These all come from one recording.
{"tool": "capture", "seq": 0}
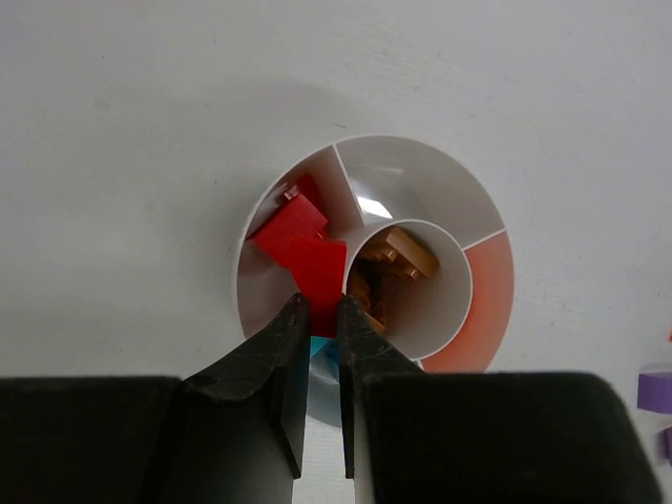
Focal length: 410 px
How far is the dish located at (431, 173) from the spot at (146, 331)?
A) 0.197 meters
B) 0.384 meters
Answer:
A
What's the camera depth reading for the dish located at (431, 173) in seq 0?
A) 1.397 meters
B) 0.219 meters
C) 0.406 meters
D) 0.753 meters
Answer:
B
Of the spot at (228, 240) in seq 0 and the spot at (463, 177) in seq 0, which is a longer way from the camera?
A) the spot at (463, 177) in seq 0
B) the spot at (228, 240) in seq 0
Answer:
B
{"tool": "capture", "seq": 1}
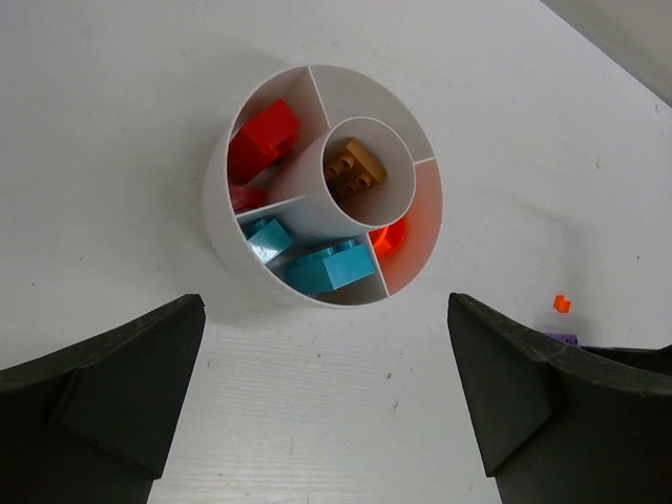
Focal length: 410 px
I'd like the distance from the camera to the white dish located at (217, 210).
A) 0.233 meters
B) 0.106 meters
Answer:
A
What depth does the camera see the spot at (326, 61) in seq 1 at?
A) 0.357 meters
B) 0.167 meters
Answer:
A
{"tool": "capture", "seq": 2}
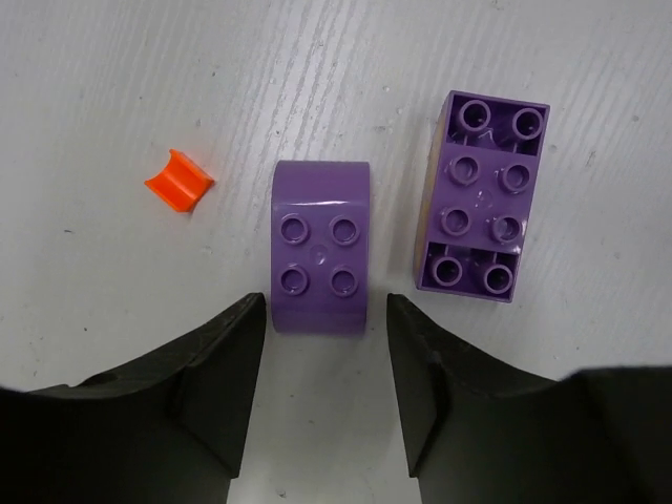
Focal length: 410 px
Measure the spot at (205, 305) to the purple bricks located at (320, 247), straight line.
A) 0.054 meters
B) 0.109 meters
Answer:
A
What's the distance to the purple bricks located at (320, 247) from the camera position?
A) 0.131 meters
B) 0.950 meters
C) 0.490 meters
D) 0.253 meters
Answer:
A
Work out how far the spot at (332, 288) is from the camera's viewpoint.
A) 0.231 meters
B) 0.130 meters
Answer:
B
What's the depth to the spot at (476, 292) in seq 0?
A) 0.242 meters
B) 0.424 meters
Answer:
A
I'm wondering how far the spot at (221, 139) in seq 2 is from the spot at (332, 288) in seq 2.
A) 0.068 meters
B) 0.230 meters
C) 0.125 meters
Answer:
A
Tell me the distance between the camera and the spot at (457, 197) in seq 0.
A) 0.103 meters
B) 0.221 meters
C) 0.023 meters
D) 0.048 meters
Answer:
B
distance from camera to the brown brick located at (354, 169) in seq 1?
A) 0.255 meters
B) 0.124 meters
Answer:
A
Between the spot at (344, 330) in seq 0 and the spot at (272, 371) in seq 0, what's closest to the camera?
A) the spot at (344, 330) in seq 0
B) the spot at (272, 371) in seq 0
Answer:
B
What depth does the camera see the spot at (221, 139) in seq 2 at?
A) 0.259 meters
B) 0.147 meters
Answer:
B
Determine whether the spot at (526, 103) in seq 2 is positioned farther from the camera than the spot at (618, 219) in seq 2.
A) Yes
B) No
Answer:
B
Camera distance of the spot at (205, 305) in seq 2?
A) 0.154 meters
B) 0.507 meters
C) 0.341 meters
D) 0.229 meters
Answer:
A
